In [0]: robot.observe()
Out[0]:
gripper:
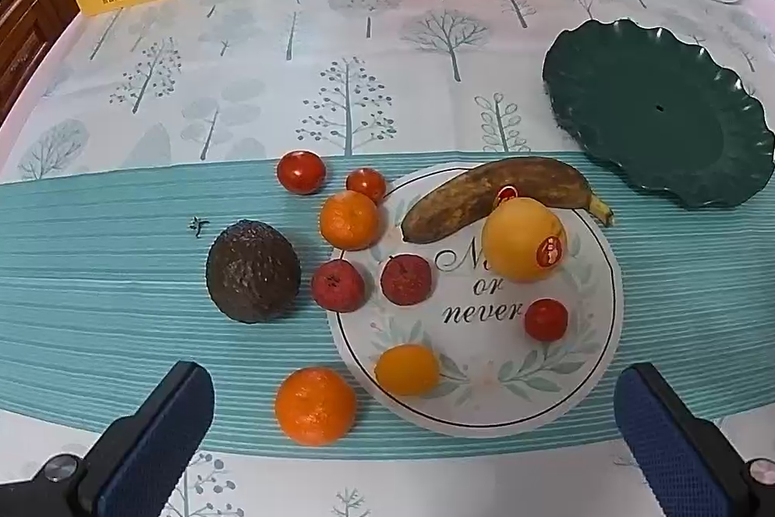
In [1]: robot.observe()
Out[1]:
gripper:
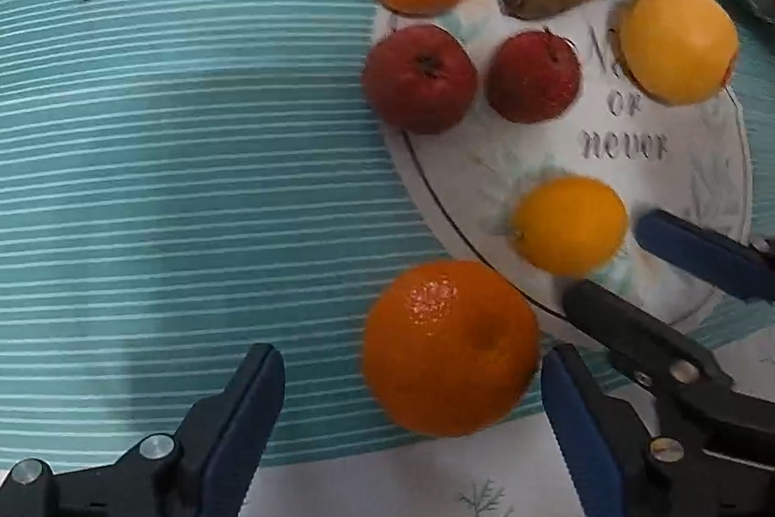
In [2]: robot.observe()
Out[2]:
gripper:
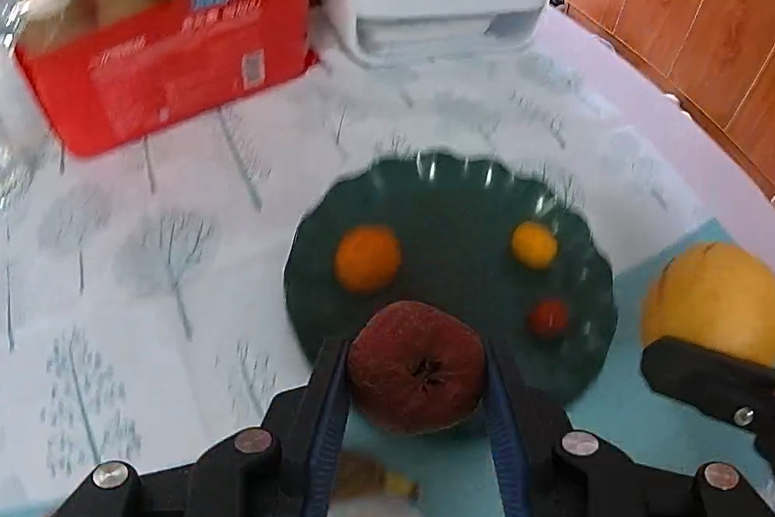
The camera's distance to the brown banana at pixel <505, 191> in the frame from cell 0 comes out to 327 mm.
